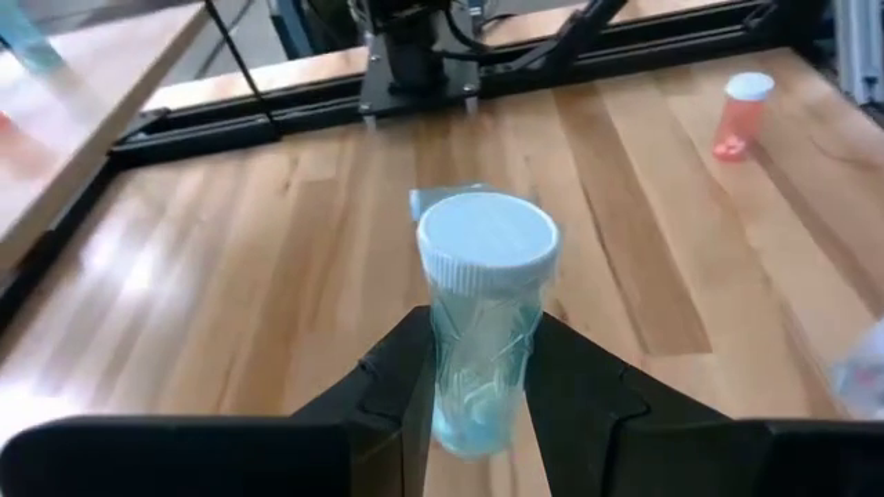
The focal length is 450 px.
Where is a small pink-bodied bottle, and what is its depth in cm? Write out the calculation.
Location: (750, 84)
Edge pixels: (725, 160), (754, 73)
Size in the image = √((754 - 725)² + (160 - 73)²) = 92 px
Real size ≈ 6.4 cm
Distance from the camera = focal length × real size / size in the image = 450 × 6.4 / 92 = 31.3 cm
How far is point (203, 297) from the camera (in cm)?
36.2
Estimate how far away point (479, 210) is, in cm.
9.3
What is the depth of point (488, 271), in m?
0.08
